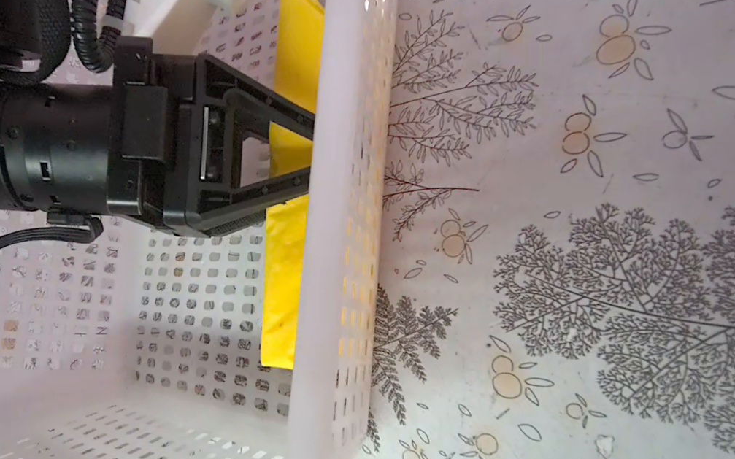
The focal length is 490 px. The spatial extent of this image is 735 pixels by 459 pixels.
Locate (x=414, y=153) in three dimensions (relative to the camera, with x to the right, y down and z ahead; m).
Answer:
(0.021, -0.034, 0.253)

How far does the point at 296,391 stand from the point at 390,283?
112 mm

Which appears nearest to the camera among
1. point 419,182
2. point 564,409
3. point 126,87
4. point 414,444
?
point 126,87

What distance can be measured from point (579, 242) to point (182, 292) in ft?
0.740

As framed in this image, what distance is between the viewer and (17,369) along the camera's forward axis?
26.2 centimetres

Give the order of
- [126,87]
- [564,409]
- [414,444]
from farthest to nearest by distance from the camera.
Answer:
[414,444] > [564,409] > [126,87]

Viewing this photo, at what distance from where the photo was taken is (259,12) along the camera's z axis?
321 mm

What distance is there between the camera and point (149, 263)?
0.325 metres

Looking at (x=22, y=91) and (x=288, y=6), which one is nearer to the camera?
(x=22, y=91)

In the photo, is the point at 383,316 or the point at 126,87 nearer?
the point at 126,87

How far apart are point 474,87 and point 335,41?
0.352 ft

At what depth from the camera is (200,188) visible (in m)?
0.185

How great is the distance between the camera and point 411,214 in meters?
0.246

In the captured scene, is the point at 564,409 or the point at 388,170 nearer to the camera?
the point at 564,409

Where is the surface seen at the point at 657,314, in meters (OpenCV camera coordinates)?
(0.101, 0.029, 0.195)

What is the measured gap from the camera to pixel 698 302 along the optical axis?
7.51 inches

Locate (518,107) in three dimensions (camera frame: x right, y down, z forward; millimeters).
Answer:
(63, -49, 234)

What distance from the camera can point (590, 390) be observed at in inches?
7.80

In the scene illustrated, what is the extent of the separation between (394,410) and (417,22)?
0.596ft

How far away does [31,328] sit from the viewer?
271 mm

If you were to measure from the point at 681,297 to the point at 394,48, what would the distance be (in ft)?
0.544

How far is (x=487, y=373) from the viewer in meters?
0.215
